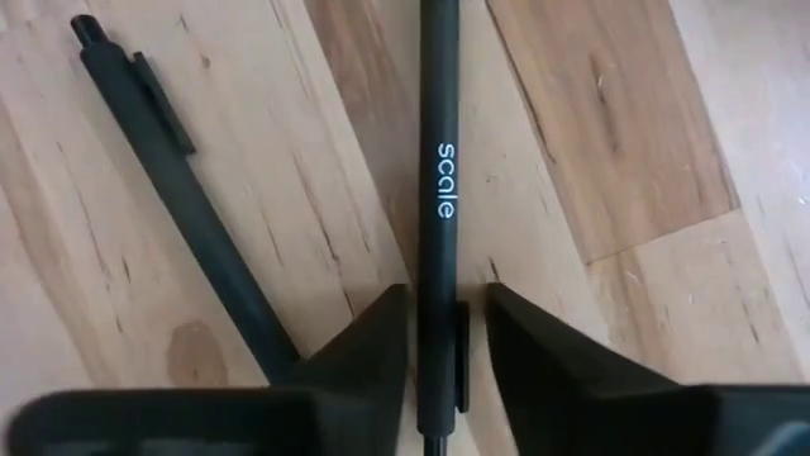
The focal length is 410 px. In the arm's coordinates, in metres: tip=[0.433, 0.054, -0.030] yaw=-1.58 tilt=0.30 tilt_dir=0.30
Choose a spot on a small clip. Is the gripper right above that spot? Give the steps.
Small clip: at (144, 74)
Where the gripper would land: (452, 297)
Error right in the picture ~ -0.061 m
Error up in the picture ~ 0.050 m
Picture right, in the arm's axes = (cos(yaw), sin(yaw)) = (cos(-1.58), sin(-1.58)) = (-0.009, -1.000)
Picture up, in the arm's axes = (-sin(yaw), cos(yaw)) = (1.000, -0.009)
Move = error right * picture right + error up * picture up = -0.061 * (-0.009, -1.000) + 0.050 * (1.000, -0.009) = (0.051, 0.061) m
New position = tip + move = (0.433, 0.054) + (0.051, 0.061) = (0.484, 0.115) m
Distance to move = sqrt(0.051**2 + 0.061**2) = 0.080 m
Lined up (within 0.02 m)? 0.080 >= 0.02, so no
